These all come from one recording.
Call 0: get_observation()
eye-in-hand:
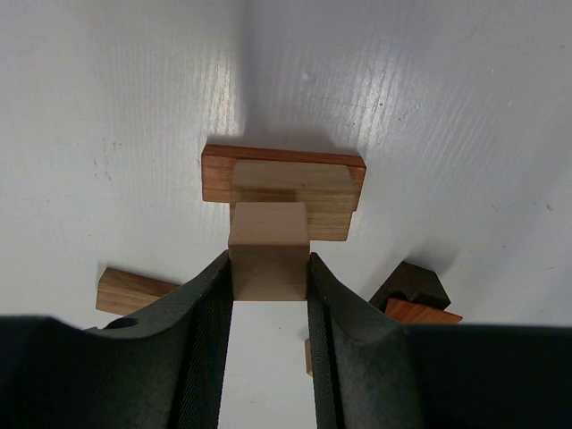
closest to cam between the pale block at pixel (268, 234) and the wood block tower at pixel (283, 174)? pale block
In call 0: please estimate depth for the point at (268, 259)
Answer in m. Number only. 0.128
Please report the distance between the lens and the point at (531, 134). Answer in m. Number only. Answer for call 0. 0.194
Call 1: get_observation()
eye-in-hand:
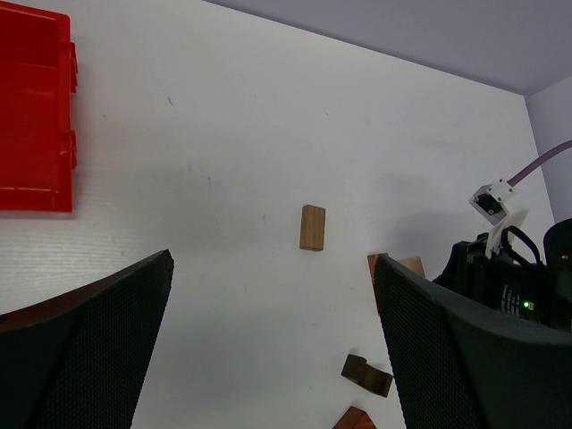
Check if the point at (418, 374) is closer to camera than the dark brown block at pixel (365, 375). yes
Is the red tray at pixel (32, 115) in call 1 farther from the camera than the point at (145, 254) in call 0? yes
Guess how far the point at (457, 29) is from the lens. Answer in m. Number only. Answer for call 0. 0.163
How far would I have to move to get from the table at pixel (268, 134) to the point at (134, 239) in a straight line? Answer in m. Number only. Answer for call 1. 0.229
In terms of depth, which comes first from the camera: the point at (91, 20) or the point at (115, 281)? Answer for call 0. point at (91, 20)
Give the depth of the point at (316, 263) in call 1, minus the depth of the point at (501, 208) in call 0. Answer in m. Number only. 0.262
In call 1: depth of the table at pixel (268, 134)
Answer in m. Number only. 0.494
